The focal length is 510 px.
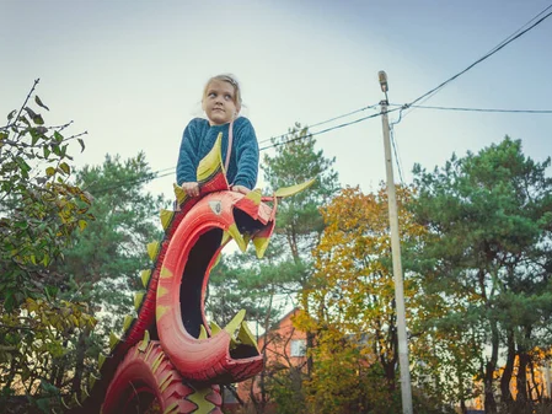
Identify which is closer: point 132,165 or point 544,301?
point 544,301

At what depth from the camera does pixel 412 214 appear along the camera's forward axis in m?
15.5

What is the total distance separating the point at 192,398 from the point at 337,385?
11.0m

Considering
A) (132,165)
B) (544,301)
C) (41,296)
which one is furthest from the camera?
(132,165)

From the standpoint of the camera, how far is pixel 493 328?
12373 millimetres

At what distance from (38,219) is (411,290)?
12658mm

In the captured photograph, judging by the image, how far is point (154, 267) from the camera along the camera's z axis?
18.5ft

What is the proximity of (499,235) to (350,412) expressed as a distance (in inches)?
269

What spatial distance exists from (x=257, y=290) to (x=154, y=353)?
1332 cm

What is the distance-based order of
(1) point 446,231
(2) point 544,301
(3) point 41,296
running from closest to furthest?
1. (3) point 41,296
2. (2) point 544,301
3. (1) point 446,231

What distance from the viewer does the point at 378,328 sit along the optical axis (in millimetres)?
14975

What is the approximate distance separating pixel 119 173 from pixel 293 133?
6.91 meters

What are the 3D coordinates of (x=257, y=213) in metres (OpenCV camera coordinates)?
(-0.17, 0.06, 4.68)

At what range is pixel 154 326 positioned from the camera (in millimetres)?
5723

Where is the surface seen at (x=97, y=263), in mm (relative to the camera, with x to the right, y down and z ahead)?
(-5390, 1715, 15726)

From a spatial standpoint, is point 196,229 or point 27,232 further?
point 196,229

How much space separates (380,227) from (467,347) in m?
4.31

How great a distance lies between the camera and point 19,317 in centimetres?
323

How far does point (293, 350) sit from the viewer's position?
32.7 meters

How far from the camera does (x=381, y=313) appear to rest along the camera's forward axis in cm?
1471

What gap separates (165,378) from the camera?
4881 millimetres

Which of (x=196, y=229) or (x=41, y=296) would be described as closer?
(x=41, y=296)

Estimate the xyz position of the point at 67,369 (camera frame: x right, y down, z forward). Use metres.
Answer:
(-4.88, 3.80, 12.18)
